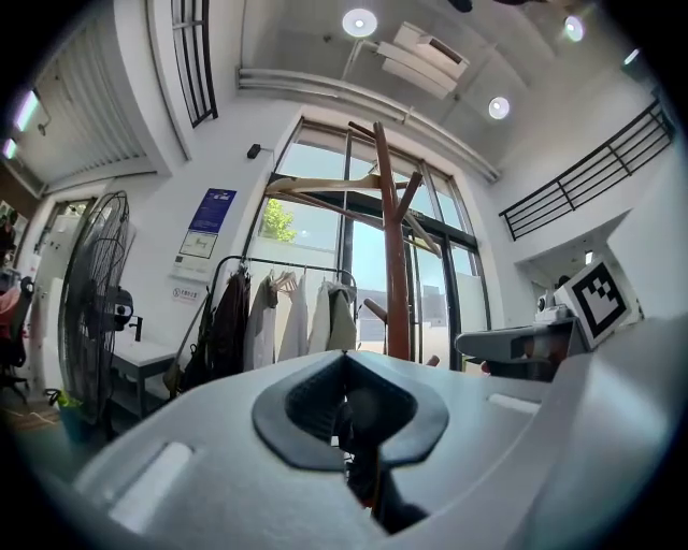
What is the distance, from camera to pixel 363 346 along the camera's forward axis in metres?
1.495

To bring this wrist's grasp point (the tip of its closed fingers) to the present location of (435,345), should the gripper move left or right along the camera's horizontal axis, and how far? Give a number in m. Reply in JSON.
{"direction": "right", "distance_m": 1.125}

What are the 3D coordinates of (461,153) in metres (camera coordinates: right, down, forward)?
(2.769, -2.849, 2.765)

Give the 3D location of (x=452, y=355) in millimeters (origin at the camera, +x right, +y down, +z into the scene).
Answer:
(1412, 1055, 1753)

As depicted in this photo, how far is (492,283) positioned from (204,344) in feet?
12.022

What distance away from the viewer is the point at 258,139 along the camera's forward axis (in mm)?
1470

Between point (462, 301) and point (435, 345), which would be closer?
point (435, 345)

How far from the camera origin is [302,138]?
2.224 meters

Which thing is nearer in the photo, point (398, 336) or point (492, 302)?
point (398, 336)

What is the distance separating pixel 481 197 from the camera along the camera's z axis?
2568 mm

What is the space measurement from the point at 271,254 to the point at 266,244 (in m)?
0.124

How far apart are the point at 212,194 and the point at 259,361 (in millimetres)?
1426

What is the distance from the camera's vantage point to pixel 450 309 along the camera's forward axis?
1945mm

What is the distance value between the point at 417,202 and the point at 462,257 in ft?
3.999

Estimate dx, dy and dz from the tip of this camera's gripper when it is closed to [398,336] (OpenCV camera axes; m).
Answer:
(0.067, 0.033, 0.099)

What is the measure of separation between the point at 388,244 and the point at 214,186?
1.725m

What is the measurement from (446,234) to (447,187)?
5.520 ft

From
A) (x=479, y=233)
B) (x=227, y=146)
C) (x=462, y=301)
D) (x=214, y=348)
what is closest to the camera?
(x=214, y=348)

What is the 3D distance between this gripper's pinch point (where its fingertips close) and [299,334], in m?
0.791

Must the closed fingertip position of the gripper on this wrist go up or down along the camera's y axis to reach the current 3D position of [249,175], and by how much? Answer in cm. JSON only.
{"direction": "up", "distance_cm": 100.4}

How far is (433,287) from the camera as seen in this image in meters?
1.976

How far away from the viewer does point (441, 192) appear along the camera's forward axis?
2.836 meters

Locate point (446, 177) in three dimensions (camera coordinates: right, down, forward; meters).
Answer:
(2.412, -2.264, 3.092)

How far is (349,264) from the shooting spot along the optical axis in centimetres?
167.9

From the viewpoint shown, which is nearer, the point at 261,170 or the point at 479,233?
the point at 261,170

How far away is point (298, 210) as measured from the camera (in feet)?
5.738

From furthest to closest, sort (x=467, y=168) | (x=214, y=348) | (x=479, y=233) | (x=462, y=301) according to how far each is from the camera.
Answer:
(x=467, y=168), (x=479, y=233), (x=462, y=301), (x=214, y=348)
